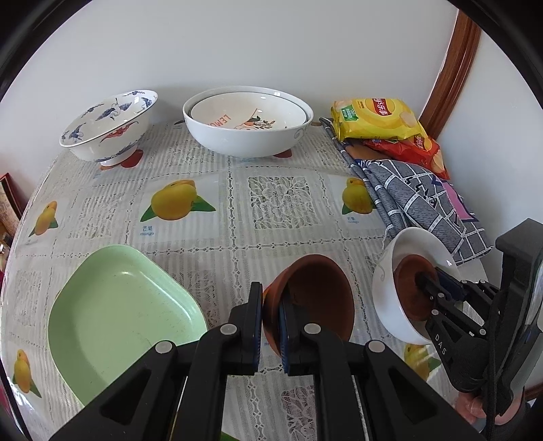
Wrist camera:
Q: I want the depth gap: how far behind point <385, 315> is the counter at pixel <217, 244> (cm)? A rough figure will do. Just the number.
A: 6
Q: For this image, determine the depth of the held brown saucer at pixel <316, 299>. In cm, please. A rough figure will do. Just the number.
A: 14
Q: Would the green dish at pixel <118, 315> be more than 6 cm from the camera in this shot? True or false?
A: True
